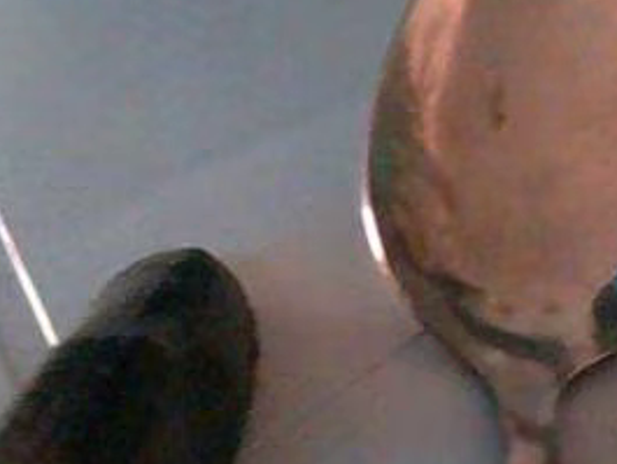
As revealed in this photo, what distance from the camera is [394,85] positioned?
0.401ft

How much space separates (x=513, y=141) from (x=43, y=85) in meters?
0.063

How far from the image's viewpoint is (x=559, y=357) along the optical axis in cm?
10.4

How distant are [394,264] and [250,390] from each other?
0.024 m

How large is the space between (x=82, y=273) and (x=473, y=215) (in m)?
0.046

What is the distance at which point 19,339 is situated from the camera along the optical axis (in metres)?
0.106

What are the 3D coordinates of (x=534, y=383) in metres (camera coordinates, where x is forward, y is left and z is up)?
(0.103, -0.025, -0.017)

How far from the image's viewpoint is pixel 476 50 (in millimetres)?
119

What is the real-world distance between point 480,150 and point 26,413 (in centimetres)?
6.5

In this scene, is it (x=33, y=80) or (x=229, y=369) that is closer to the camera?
(x=229, y=369)

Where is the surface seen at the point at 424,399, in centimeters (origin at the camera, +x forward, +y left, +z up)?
(10.4, -1.3, -1.9)

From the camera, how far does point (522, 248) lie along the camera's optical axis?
0.359 ft

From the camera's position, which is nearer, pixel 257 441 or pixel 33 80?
pixel 257 441

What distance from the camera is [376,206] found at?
0.373ft

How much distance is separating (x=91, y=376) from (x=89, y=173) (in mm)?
53

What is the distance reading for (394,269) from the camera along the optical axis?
110 mm

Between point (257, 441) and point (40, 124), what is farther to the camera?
point (40, 124)

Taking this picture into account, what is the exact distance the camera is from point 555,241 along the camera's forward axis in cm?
11.0

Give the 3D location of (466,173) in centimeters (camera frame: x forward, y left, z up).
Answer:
(11.3, -1.9, 0.7)

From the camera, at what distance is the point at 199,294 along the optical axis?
0.089 m
